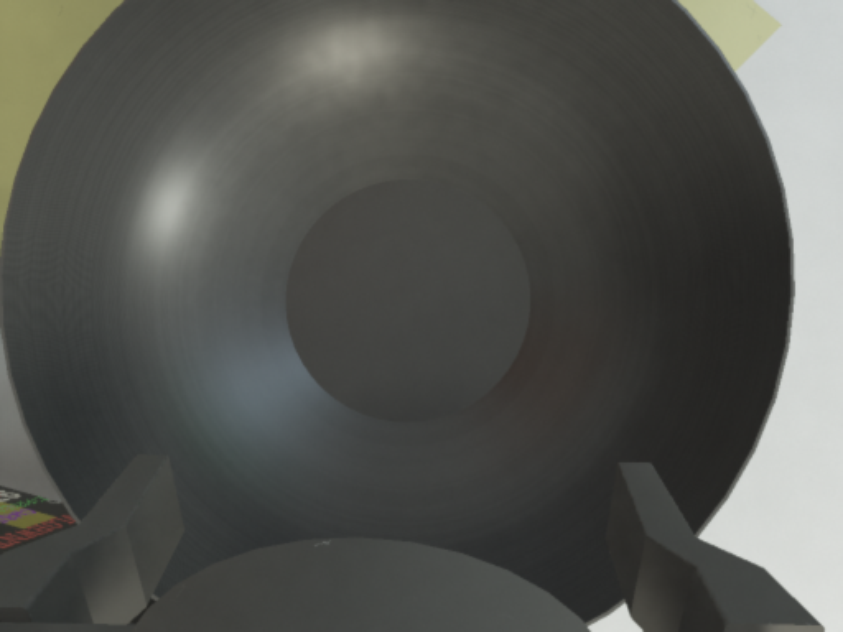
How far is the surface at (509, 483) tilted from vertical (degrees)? 52
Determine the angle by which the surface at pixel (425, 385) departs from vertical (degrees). 90
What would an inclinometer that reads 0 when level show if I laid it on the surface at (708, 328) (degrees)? 63
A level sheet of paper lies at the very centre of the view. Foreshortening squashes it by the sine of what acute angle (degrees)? 83
